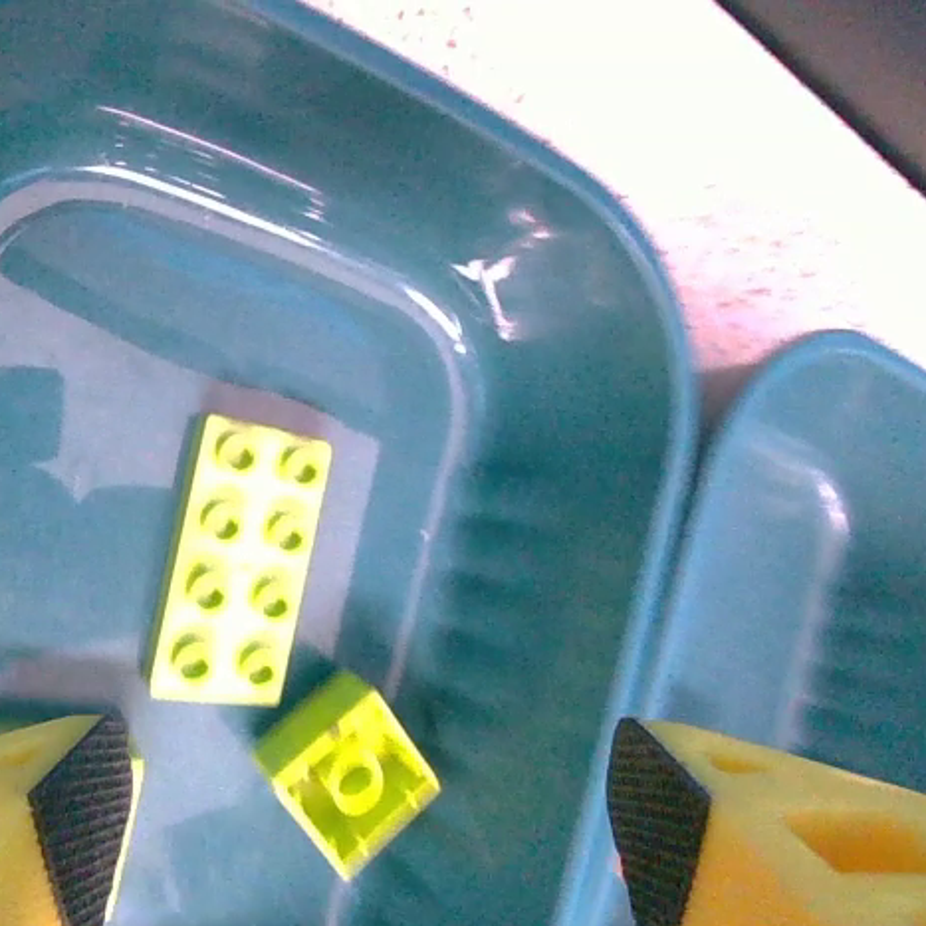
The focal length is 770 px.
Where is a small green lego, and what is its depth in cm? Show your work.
Pixel: (344, 768)
Edges: (297, 708), (397, 831)
Span in the image = sqrt((397 - 297)^2 + (831 - 708)^2) = 159 px
Actual span: about 3.8 cm
Depth = focal length * actual span / span in the image = 770 * 3.8 / 159 = 18.4 cm
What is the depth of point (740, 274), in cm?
26.1
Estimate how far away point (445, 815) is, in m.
0.193
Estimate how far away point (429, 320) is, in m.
0.206
